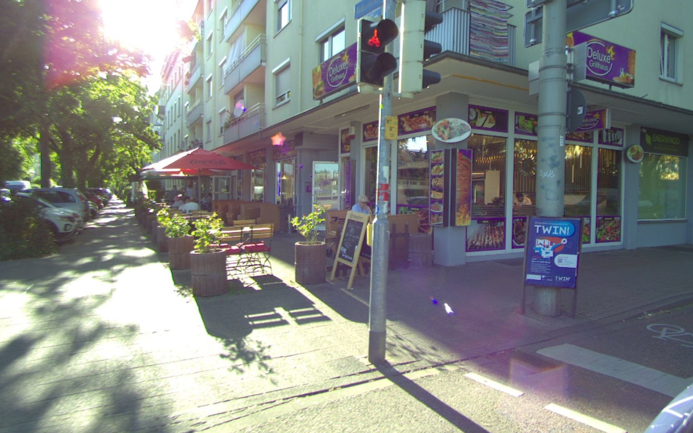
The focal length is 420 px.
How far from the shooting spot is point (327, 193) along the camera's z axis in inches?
536

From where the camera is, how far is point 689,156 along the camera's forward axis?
12.9 meters

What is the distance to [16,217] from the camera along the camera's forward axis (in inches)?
375

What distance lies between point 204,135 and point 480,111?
24088mm

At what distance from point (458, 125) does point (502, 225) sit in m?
2.43

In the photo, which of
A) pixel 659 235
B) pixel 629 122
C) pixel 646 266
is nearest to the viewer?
pixel 646 266

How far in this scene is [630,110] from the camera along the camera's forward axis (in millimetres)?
9694

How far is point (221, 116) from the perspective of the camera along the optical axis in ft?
81.7

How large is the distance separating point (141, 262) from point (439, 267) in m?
6.08

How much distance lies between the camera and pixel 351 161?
1101cm

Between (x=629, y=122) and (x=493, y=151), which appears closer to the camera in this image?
(x=629, y=122)

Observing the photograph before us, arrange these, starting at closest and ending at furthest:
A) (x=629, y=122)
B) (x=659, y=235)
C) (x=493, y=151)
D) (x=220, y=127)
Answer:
(x=629, y=122)
(x=659, y=235)
(x=493, y=151)
(x=220, y=127)

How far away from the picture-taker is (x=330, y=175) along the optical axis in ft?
44.7

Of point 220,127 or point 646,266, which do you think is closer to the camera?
point 646,266

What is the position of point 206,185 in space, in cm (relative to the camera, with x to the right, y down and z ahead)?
(-964, -206, 2887)

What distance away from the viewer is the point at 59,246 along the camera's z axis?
10.8 meters

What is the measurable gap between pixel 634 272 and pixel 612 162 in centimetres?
439

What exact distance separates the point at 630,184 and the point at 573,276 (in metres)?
5.40

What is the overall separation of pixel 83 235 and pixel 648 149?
55.2 feet

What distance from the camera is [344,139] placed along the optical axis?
38.5 ft

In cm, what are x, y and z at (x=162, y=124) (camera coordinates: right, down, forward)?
(-2449, -1181, 5526)

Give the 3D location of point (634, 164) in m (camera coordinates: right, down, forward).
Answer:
(7.35, -1.28, 10.95)

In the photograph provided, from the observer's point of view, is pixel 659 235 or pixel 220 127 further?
pixel 220 127
